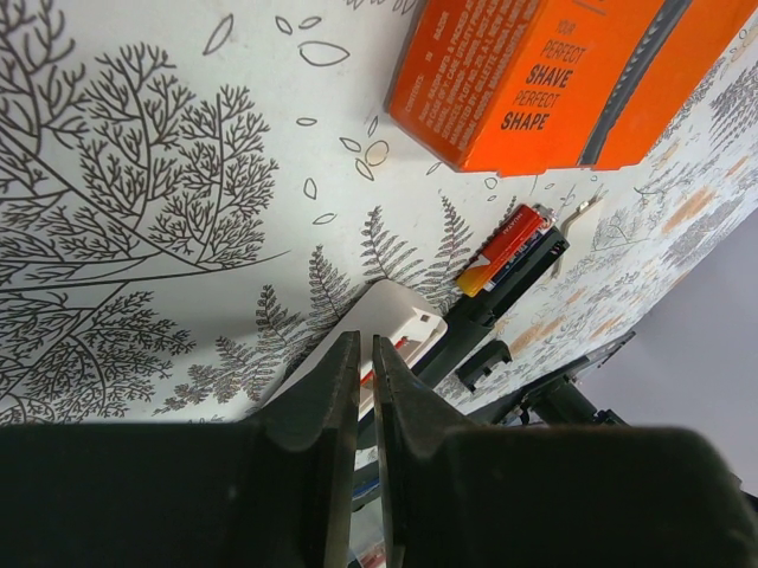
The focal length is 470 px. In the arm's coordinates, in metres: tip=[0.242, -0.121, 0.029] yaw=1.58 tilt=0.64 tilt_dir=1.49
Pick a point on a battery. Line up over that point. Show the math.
Battery: at (527, 219)
Spot straight below the gripper: (336, 308)
Offset right in the image ≈ 0.085 m
Offset up in the image ≈ -0.001 m
Image right, in the arm's axes = (cos(yaw), sin(yaw)) = (cos(1.58), sin(1.58)) = (-0.009, 1.000)
Image up, in the arm's axes = (-sin(yaw), cos(yaw)) = (-1.000, -0.009)
Move = offset right · image right + offset up · image up = 0.085 · (-0.009, 1.000) + (-0.001) · (-1.000, -0.009) = (0.000, 0.085) m
Goal = tip + move = (0.242, -0.121) + (0.000, 0.085) = (0.242, -0.036) m
Length of the move = √(0.000² + 0.085²) = 0.085 m
Lined up before moving (within 0.02 m)? 0.085 ≥ 0.02, so no
